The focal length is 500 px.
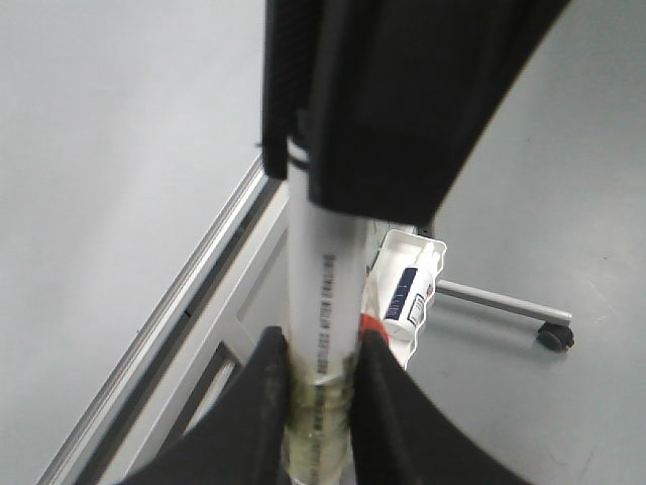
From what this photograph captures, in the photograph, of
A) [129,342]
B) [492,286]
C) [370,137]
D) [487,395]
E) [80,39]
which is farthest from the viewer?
[492,286]

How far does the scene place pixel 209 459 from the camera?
65mm

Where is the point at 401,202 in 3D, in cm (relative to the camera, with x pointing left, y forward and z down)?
(-1.2, 7.5, -0.3)

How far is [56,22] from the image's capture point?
19.4 centimetres

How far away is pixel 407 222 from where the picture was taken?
77mm

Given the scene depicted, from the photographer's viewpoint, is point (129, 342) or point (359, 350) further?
point (129, 342)

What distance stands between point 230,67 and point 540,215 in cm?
108.7

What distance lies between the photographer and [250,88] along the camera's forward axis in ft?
1.048

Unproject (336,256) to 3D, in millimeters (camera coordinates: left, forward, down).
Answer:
(-2, 84, 6)

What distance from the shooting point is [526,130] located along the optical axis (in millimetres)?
1382

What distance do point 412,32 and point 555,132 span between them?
1.449 meters

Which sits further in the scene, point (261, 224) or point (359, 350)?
point (261, 224)

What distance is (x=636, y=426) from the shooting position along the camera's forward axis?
0.910 metres

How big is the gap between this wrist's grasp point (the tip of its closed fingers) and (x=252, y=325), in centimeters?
28.9

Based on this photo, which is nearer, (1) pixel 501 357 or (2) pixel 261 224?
(2) pixel 261 224

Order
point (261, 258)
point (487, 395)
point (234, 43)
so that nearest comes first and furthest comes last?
point (234, 43), point (261, 258), point (487, 395)

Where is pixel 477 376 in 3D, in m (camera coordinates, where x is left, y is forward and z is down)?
(-0.313, 1.016, 0.312)

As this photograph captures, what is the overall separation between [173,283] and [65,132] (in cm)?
11.1

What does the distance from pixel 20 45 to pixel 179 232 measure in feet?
0.413

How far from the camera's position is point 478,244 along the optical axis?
1198 millimetres

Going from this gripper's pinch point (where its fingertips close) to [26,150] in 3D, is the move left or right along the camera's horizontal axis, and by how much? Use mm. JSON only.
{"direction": "left", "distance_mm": 114}

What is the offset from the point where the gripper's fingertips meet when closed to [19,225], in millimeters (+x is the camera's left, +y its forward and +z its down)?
(118, 80, -32)

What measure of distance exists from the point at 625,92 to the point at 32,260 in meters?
1.576

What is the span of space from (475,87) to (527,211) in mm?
1252

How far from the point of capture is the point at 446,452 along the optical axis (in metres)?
0.068

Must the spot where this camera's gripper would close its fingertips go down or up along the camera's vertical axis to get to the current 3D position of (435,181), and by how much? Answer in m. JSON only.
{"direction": "up", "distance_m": 0.039}

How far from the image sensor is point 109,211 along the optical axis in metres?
0.235
